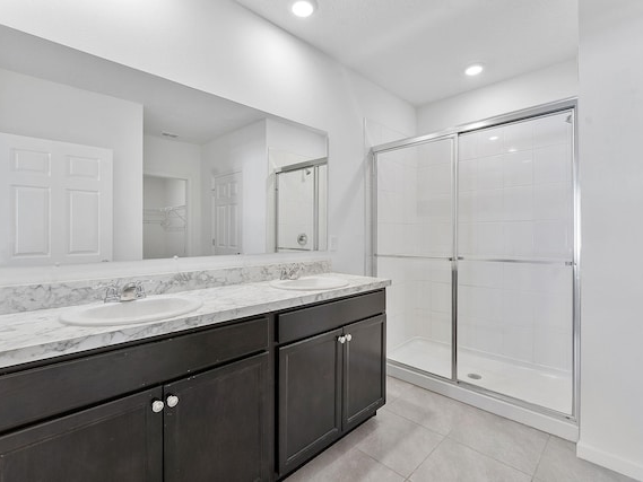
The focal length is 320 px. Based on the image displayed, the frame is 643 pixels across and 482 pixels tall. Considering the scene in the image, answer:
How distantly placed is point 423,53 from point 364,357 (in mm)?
2307

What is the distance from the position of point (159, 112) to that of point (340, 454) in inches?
79.9

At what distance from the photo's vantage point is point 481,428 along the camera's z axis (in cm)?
190

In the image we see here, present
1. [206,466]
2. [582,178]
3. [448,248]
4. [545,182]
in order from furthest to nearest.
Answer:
[448,248] > [545,182] > [582,178] > [206,466]

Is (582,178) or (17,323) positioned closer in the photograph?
(17,323)

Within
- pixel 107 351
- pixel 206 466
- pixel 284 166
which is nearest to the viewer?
pixel 107 351

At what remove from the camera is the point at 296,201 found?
7.43ft

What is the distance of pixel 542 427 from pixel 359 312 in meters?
1.33

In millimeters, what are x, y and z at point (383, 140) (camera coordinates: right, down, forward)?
(601, -966, 3012)

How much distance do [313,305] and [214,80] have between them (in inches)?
54.2

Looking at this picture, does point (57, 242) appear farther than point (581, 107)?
No

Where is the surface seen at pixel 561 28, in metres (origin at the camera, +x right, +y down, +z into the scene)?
(1.64, -1.46, 2.11)

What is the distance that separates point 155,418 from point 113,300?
59 cm

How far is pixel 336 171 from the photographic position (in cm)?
254

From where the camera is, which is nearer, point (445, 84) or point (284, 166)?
point (284, 166)

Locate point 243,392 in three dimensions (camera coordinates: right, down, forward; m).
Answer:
(-0.32, 0.62, 1.30)

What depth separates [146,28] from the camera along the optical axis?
5.15 ft

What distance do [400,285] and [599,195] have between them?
1.83m

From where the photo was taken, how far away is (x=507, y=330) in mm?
2842

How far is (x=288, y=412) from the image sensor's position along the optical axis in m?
1.46

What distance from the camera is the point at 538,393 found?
227cm

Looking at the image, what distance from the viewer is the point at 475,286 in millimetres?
3013

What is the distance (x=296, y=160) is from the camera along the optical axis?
2.26 metres
